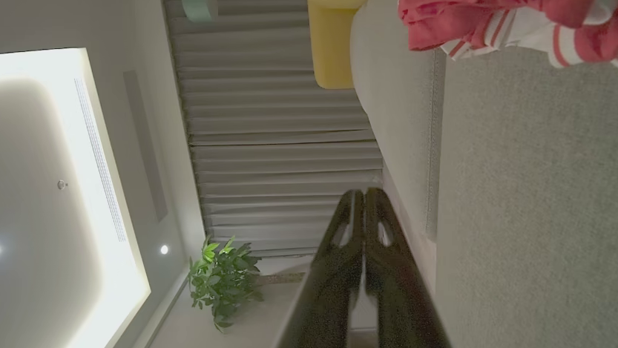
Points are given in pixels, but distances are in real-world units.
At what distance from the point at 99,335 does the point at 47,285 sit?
2.225 ft

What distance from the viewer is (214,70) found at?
12.236 feet

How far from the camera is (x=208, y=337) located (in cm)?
333.2

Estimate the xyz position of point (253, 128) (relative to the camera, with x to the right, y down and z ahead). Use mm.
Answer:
(-562, -468, 3901)

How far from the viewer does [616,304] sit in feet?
0.425

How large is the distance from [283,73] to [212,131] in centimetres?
96.2

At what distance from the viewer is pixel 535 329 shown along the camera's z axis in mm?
187

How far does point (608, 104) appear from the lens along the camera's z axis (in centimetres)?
13.0

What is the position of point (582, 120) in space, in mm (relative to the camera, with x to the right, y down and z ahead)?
(121, -24, 146)

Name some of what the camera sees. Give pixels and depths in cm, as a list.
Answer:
- potted plant [223, 279]: 349.2 cm

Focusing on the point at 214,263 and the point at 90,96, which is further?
the point at 214,263

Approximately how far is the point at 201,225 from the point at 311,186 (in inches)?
51.23

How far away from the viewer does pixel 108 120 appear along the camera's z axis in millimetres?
3232

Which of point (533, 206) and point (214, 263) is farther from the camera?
point (214, 263)

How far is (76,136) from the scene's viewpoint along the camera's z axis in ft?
9.196

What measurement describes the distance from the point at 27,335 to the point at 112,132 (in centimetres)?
159.3

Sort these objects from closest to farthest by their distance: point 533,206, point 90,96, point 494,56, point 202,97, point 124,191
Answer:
point 533,206 < point 494,56 < point 90,96 < point 124,191 < point 202,97

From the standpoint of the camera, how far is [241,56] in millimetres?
3656
